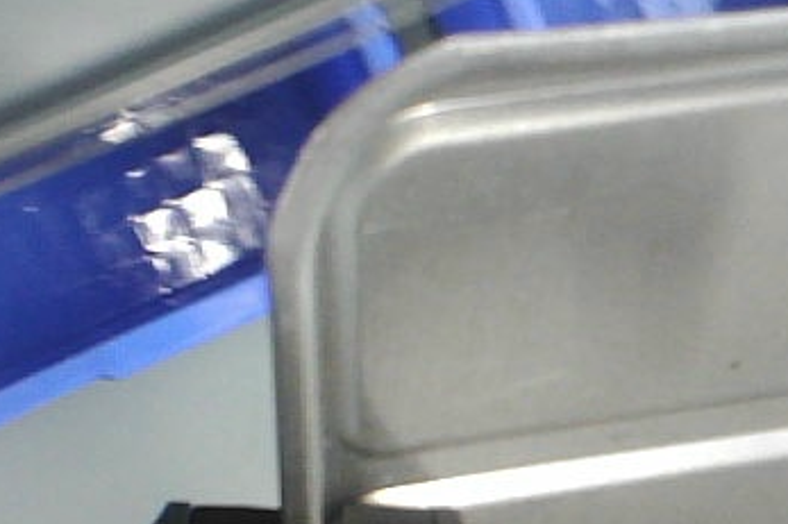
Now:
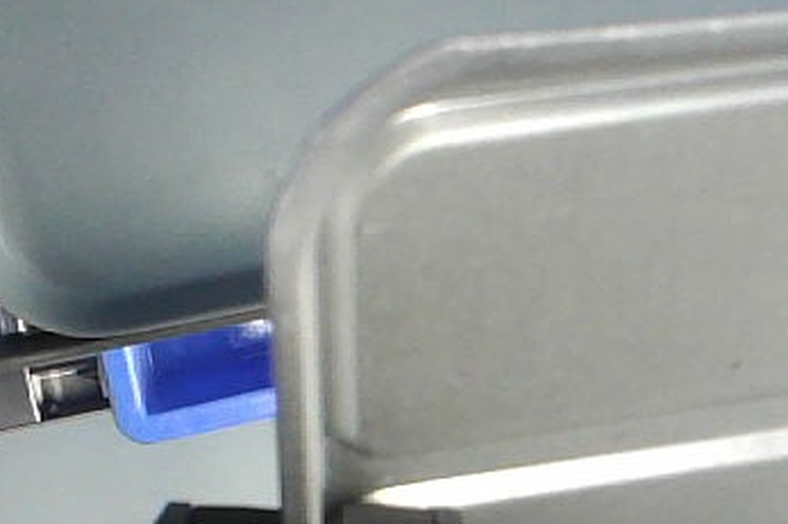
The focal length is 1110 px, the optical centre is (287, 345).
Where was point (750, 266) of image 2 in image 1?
[755, 266]
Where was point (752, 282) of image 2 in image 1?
[758, 282]
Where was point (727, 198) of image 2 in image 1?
[733, 198]
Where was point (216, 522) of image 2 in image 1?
on the gripper
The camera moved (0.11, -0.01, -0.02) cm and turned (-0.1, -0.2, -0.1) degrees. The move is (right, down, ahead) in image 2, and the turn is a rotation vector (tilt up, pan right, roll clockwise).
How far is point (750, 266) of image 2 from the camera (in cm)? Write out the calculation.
In image 1: (755, 266)
Lens distortion: small
Without the rotation = (755, 266) rotated by (0.1, 0.2, 0.1) degrees = (760, 265)
Disparity in x = 760 − 750 = 10 px
Pixels from centre = 760 − 287 = 473 px
Depth = (focal length × move right − pixels from centre × move ahead) / disparity = (1110 × 0.11 − 473 × (-0.02)) / 10 = (122.1 − (-9.46)) / 10 = 131.56 / 10 = 13.2 cm
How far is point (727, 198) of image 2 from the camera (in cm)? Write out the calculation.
In image 1: (733, 198)
Lens distortion: small
Without the rotation = (733, 198) rotated by (0.1, 0.2, 0.1) degrees = (738, 197)
Disparity in x = 738 − 727 = 11 px
Pixels from centre = 738 − 287 = 451 px
Depth = (focal length × move right − pixels from centre × move ahead) / disparity = (1110 × 0.11 − 451 × (-0.02)) / 11 = (122.1 − (-9.02)) / 11 = 131.12 / 11 = 11.9 cm
